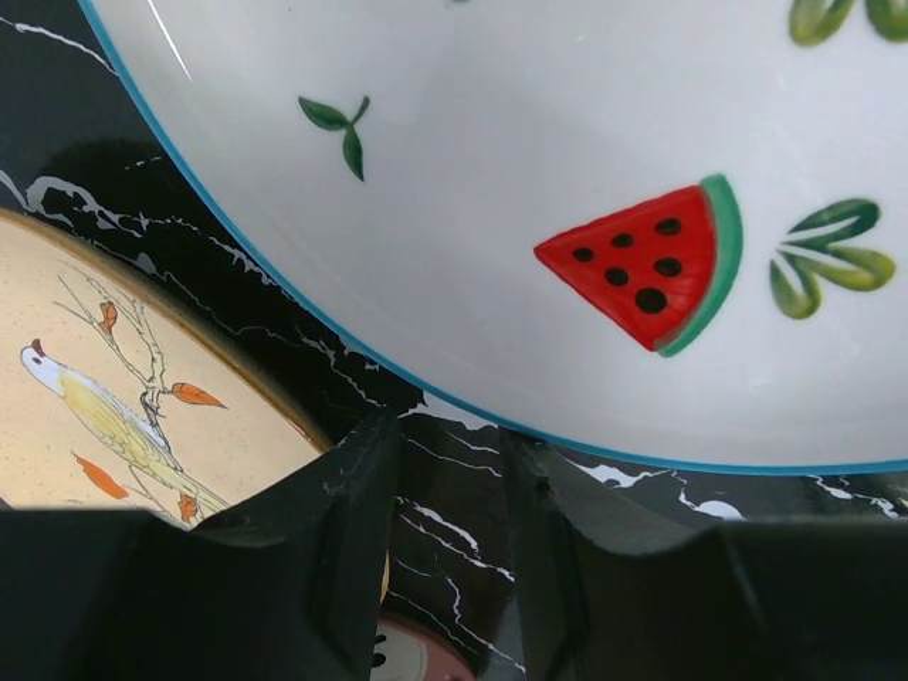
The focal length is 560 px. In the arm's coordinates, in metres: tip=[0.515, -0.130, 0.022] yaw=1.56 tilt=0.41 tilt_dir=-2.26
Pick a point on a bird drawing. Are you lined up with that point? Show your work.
Bird drawing: pixel (102, 412)
Spot straight below the gripper: (455, 405)
Offset right in the image ≈ -0.134 m
Offset up in the image ≈ -0.035 m
Image right, in the arm's axes = (cos(yaw), sin(yaw)) = (cos(1.56), sin(1.56)) = (0.011, 1.000)
Image up, in the arm's axes = (-sin(yaw), cos(yaw)) = (-1.000, 0.011)
Move = offset right × image right + offset up × image up = -0.134 × (0.011, 1.000) + (-0.035) × (-1.000, 0.011) = (0.034, -0.134) m
Goal = tip + move = (0.515, -0.130) + (0.034, -0.134) = (0.549, -0.264) m
Distance to move = √(0.034² + (-0.134)²) = 0.138 m
Lined up (within 0.02 m)? 0.138 ≥ 0.02, so no
